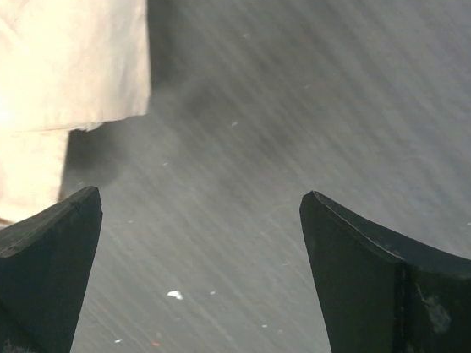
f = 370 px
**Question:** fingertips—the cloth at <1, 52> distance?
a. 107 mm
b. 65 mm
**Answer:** a

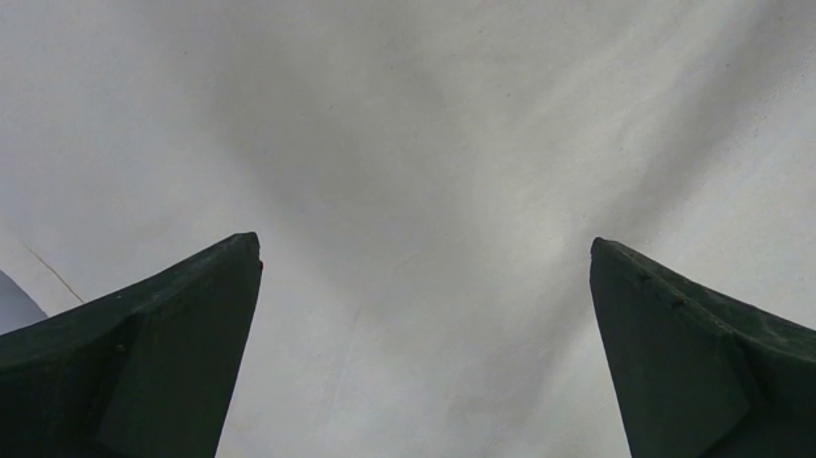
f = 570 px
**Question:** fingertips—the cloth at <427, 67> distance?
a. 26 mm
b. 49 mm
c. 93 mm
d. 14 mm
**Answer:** c

